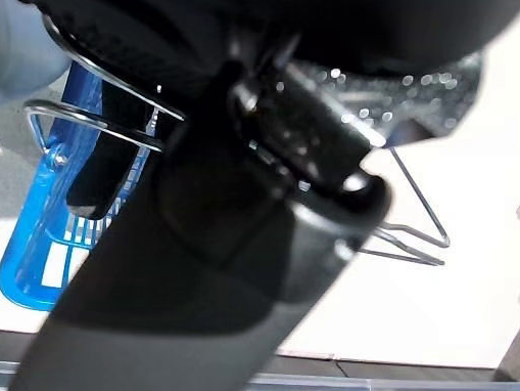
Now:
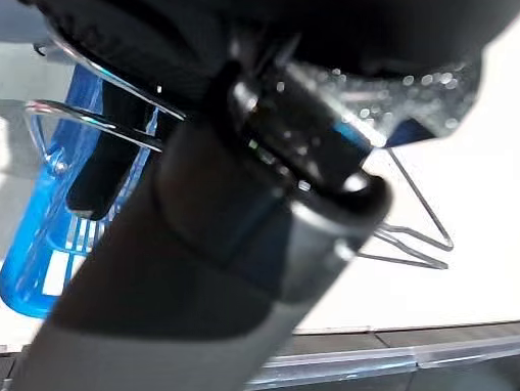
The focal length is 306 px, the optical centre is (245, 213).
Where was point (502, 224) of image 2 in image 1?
[472, 271]
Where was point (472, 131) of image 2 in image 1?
[450, 178]
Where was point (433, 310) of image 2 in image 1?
[397, 346]
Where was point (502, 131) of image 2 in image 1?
[479, 182]
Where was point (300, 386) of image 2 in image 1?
out of view
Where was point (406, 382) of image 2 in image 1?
out of view
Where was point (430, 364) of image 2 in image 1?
out of view
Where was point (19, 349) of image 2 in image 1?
out of view
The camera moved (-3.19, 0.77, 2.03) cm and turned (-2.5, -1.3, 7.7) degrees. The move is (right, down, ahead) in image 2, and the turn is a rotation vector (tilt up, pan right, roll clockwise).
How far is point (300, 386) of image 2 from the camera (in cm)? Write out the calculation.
In image 1: out of view, so can't triangulate
Depth by eye: about 60.1 cm
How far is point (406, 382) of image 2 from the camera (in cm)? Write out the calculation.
In image 1: out of view, so can't triangulate
Depth by eye: about 72.1 cm
